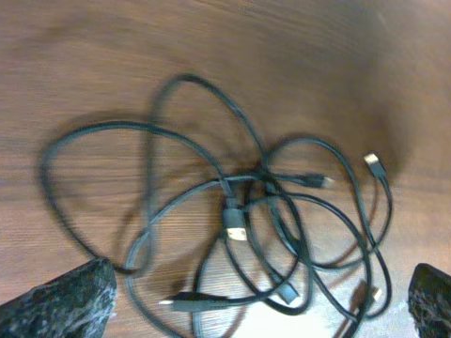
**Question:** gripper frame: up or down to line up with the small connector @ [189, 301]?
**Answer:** down

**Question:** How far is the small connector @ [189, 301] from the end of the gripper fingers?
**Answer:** 6.7 in

